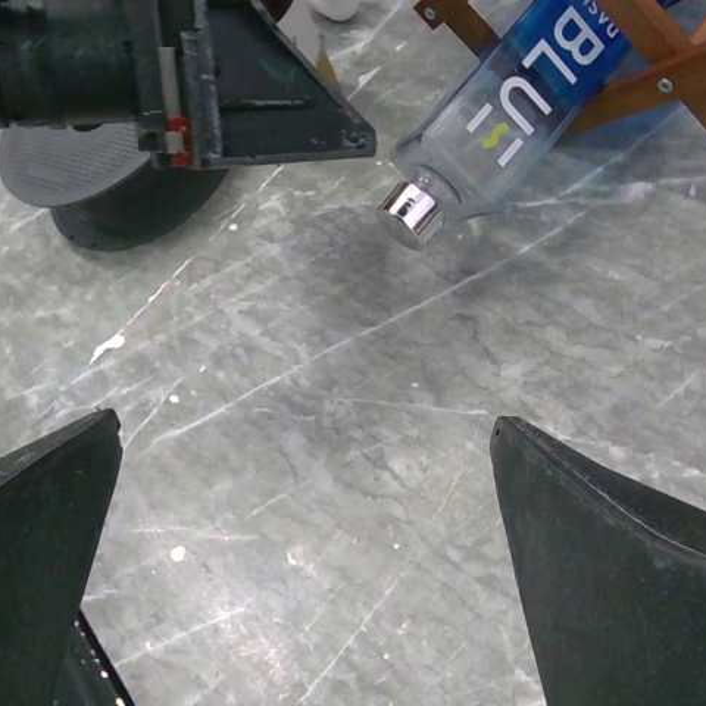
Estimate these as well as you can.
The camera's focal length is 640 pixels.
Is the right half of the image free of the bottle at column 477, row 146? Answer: No
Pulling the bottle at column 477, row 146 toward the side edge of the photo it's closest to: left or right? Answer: Right
